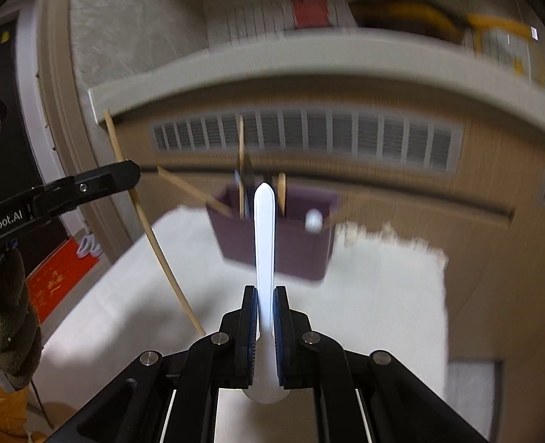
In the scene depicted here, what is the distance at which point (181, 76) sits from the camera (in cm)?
31.6

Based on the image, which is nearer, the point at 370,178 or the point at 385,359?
the point at 385,359

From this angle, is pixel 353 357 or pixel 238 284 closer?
pixel 353 357

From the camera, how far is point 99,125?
1.527ft

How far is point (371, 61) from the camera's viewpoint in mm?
216

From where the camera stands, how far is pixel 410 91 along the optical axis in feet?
0.77

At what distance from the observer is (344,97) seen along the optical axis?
27.9cm

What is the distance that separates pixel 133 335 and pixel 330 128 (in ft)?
1.38

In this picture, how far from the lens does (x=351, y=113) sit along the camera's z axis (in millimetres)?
288

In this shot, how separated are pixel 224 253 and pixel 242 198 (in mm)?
95

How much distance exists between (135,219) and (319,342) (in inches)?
29.25

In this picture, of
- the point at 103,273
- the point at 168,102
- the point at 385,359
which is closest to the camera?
the point at 385,359

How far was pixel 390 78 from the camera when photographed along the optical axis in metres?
0.23

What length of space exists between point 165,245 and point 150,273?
0.255ft

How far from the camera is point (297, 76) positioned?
0.28 m

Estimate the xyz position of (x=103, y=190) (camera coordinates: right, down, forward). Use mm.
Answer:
(-99, -20, 109)

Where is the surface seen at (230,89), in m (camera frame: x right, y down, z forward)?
(-0.067, -0.217, 0.331)

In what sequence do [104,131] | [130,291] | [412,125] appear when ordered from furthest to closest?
[104,131]
[130,291]
[412,125]

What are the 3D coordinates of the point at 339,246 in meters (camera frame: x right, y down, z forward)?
(0.114, 0.041, 0.379)

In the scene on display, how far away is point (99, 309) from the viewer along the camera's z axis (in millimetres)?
300

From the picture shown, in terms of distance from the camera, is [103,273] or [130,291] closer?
[130,291]

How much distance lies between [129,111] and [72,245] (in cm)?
167.9

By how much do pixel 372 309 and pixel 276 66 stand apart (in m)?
0.35
